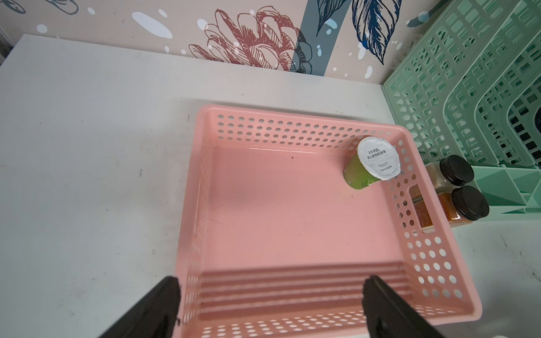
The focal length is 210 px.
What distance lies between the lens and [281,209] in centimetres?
32.3

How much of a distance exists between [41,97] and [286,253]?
44.6cm

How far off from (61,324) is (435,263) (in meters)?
0.453

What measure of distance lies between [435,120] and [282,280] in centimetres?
38.1

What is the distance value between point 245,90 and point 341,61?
24.2 centimetres

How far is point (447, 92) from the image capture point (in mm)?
357

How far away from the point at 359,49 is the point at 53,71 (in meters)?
0.590

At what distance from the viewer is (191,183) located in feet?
0.758

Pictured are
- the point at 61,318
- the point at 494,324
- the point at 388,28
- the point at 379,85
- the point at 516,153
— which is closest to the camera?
the point at 61,318

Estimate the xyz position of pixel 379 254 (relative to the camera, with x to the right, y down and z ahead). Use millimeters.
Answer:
(172, 127, 325)

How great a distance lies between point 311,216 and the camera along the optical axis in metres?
0.328

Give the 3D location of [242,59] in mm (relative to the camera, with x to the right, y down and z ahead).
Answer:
(-62, -225, 450)

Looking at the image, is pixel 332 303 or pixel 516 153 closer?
pixel 332 303

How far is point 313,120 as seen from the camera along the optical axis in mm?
313

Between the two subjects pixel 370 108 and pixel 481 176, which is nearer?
pixel 481 176

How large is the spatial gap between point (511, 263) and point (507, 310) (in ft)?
0.281

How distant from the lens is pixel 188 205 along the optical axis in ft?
0.723

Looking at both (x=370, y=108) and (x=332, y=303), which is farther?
(x=370, y=108)

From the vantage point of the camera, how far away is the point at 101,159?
30.5 cm

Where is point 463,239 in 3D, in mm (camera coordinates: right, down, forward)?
(352, 120, 372)

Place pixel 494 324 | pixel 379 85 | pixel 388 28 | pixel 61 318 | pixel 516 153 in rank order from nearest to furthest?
pixel 61 318
pixel 494 324
pixel 516 153
pixel 388 28
pixel 379 85

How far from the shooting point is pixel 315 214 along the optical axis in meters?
0.331

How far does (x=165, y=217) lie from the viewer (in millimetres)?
288
